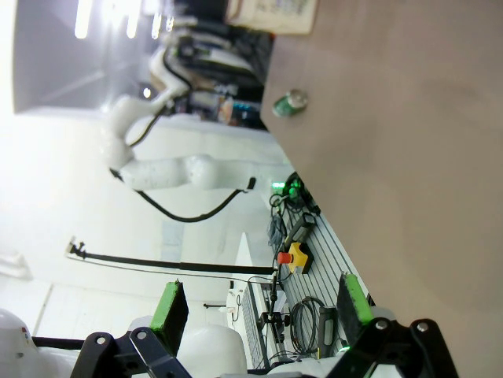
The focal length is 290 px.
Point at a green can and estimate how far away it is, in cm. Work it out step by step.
Location: (291, 104)
Edge pixels: (286, 95), (295, 114)
Apparent size = sqrt((295 - 286)^2 + (114 - 95)^2) = 21 px
True size ≈ 5.4 cm
Depth = focal length * true size / apparent size = 290 * 5.4 / 21 = 74.6 cm
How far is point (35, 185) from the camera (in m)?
1.730
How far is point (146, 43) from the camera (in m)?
1.790
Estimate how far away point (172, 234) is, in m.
2.177
